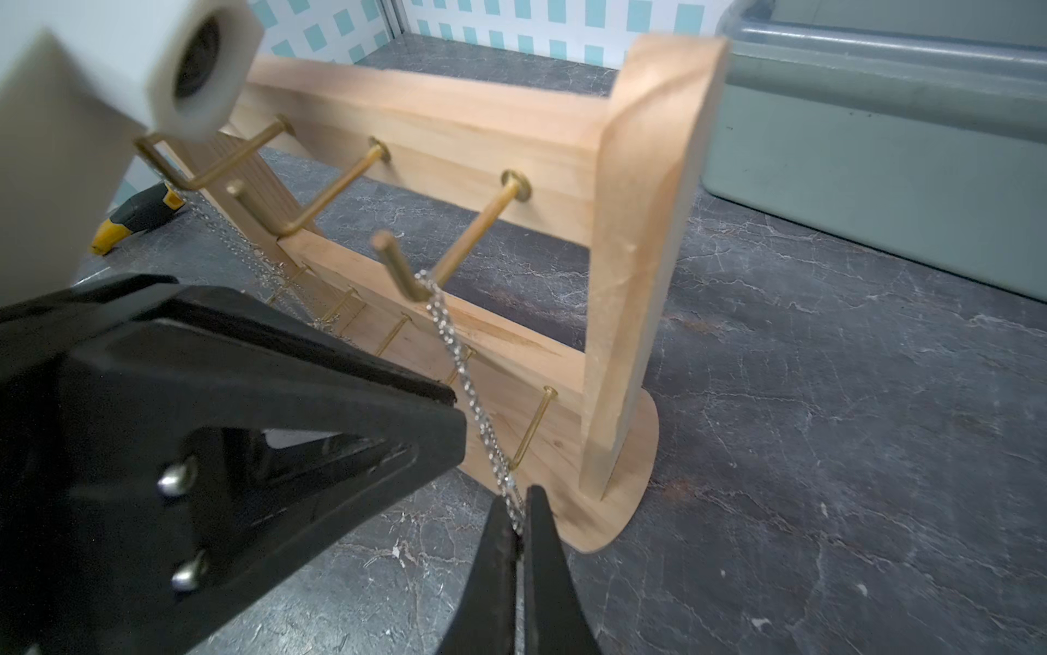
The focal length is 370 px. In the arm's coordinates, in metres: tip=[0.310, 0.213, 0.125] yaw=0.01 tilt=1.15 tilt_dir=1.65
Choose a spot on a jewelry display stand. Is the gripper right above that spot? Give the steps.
Jewelry display stand: pixel (641, 256)
Where the gripper would land: (550, 578)
Error right in the image ≈ 0.029 m
Error up in the image ≈ 0.026 m
Image right, in the arm's axes = (cos(yaw), sin(yaw)) = (cos(0.01), sin(0.01)) = (1.000, 0.010)
Image up, in the arm's axes = (-sin(yaw), cos(yaw)) = (-0.010, 1.000)
Move = error right × image right + error up × image up = 0.029 × (1.000, 0.010) + 0.026 × (-0.010, 1.000) = (0.029, 0.026) m
New position = tip + move = (0.310, 0.213) + (0.029, 0.026) = (0.339, 0.239) m
Distance to move = √(0.029² + 0.026²) = 0.039 m
Lined up (within 0.02 m)? 0.039 ≥ 0.02, so no
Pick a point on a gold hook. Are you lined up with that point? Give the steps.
Gold hook: pixel (396, 266)
Where the gripper would land: (550, 578)
Error right in the image ≈ -0.006 m
Error up in the image ≈ 0.016 m
Image right, in the arm's axes = (cos(yaw), sin(yaw)) = (cos(0.01), sin(0.01)) = (1.000, 0.010)
Image up, in the arm's axes = (-sin(yaw), cos(yaw)) = (-0.010, 1.000)
Move = error right × image right + error up × image up = -0.006 × (1.000, 0.010) + 0.016 × (-0.010, 1.000) = (-0.006, 0.016) m
New position = tip + move = (0.310, 0.213) + (-0.006, 0.016) = (0.304, 0.229) m
Distance to move = √((-0.006)² + 0.016²) = 0.017 m
Lined up (within 0.02 m)? 0.017 < 0.02, so yes
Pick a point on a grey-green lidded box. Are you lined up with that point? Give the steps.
Grey-green lidded box: pixel (878, 170)
Where the gripper would land: (550, 578)
Error right in the image ≈ 0.207 m
Error up in the image ≈ 0.177 m
Image right, in the arm's axes = (cos(yaw), sin(yaw)) = (cos(0.01), sin(0.01)) = (1.000, 0.010)
Image up, in the arm's axes = (-sin(yaw), cos(yaw)) = (-0.010, 1.000)
Move = error right × image right + error up × image up = 0.207 × (1.000, 0.010) + 0.177 × (-0.010, 1.000) = (0.205, 0.179) m
New position = tip + move = (0.310, 0.213) + (0.205, 0.179) = (0.515, 0.392) m
Distance to move = √(0.205² + 0.179²) = 0.272 m
Lined up (within 0.02 m)? 0.272 ≥ 0.02, so no
